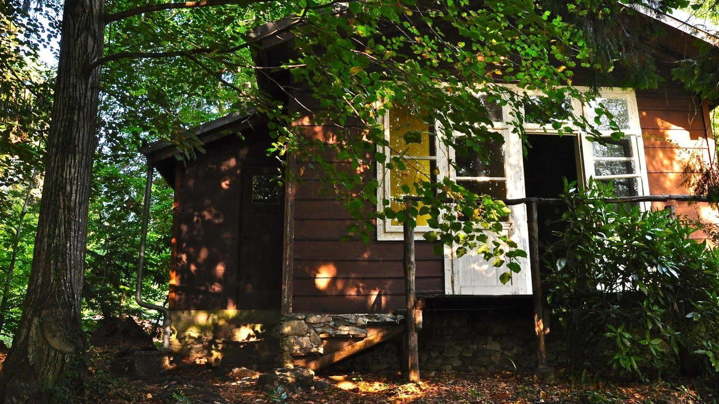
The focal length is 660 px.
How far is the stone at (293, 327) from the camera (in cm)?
732.8
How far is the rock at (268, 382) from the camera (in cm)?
651.2
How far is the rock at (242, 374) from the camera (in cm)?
726.2
